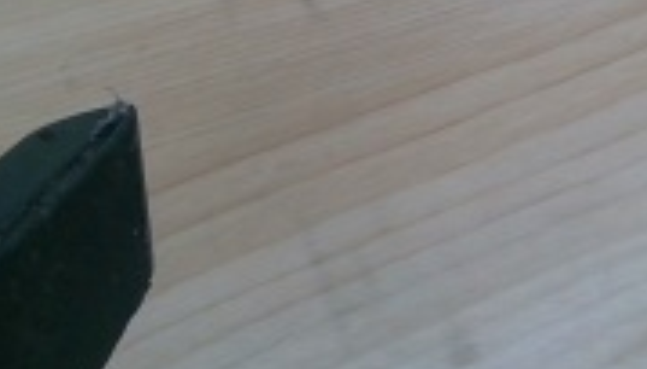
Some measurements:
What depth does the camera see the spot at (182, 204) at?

17.9cm or so.

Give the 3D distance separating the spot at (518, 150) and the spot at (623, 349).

It comes to 4.9cm.

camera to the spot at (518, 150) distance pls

The depth is 17.8cm.

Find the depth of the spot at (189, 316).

I'd say 16.6cm.

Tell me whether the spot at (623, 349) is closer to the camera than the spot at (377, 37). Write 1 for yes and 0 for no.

1

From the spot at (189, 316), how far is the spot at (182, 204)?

Around 2.6cm.

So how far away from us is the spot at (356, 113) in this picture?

The spot at (356, 113) sits about 18.6cm away.

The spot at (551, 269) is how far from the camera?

Approximately 16.4cm.

